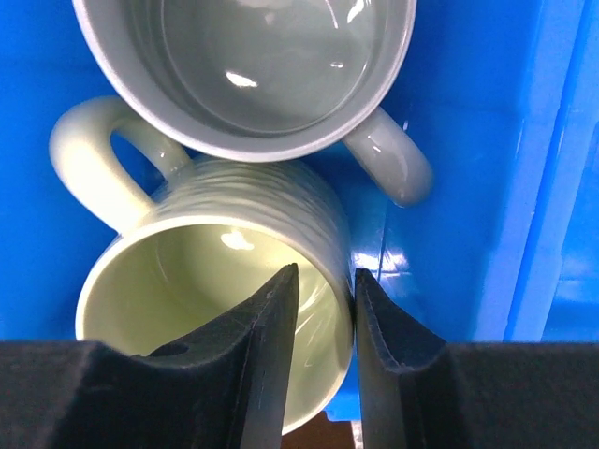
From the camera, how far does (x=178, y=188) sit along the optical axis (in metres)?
0.146

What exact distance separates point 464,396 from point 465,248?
0.098m

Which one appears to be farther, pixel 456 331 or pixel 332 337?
pixel 332 337

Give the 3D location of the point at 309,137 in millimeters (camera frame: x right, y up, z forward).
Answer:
(3, 26, 120)

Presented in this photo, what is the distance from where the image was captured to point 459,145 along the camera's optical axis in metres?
0.127

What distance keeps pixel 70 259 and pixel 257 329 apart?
0.298ft

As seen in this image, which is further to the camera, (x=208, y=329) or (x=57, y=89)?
(x=57, y=89)

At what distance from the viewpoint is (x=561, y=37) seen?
87 mm

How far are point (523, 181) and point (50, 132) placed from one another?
0.454ft

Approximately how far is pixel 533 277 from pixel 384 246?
0.115 metres

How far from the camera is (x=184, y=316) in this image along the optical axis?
0.192m

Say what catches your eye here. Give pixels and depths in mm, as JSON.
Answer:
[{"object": "pale green ribbed mug", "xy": [216, 281], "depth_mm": 206}, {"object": "bin", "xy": [498, 186], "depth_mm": 102}, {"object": "grey glazed mug", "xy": [254, 56], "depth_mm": 186}]

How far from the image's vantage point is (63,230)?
5.56 inches

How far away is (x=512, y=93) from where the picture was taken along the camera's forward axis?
3.77 inches

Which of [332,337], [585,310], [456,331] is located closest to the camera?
[456,331]

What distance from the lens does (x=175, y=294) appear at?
0.190 m

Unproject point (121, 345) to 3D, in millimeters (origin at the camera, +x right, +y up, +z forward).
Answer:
(-64, -44, 153)

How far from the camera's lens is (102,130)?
0.433 ft
